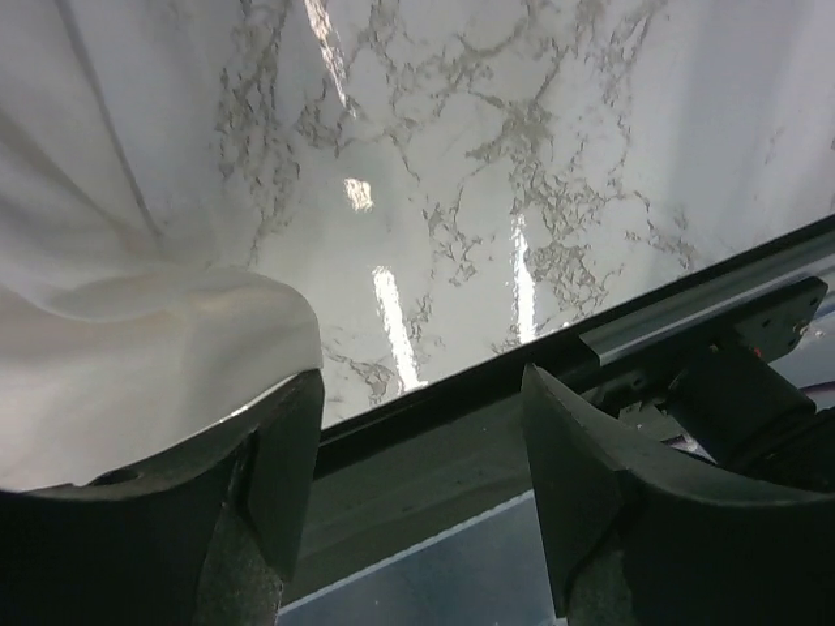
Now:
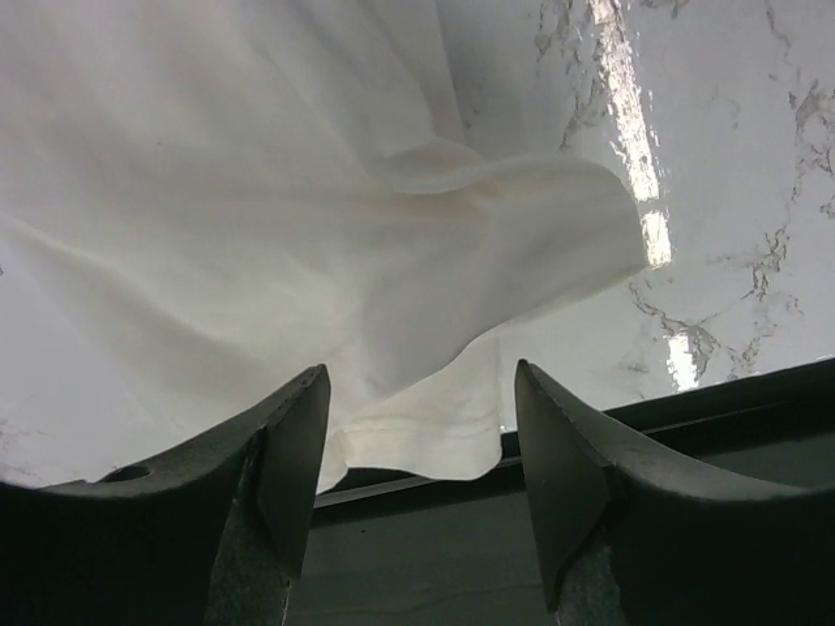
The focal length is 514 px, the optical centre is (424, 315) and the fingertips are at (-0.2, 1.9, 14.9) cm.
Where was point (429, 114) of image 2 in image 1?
[117, 236]
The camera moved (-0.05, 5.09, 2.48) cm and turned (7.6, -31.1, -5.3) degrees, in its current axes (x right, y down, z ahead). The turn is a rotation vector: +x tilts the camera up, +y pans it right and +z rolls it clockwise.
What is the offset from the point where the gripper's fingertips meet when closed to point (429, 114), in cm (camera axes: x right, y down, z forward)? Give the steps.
Same point in image 1: (117, 236)
Lens distortion: small
Corrected for the turn = (117, 236) rotated by (-7.6, 31.1, 5.3) degrees = (432, 301)
Shift in y = 301 - 114 = 187 px
Pixels from centre = 301 - 315 = -14 px
Depth = (focal length * move down - pixels from centre * move ahead) / shift = (514 * 5.09 - (-14) * 2.48) / 187 = (2616.26 - (-34.72)) / 187 = 2650.98 / 187 = 14.2 cm
Right of the camera = (x - centre x) * depth / focal length = (429 - 424) * 14.2 / 514 = 0.1 cm
Down from the camera = (y - centre y) * depth / focal length = (114 - 315) * 14.2 / 514 = -5.6 cm
Offset = (right, down, depth) - fingertips = (0.1, -5.6, 14.2) - (-0.2, 1.9, 14.9) = (0.3, -7.5, -0.7) cm
Would closing now pinch that exact spot? no
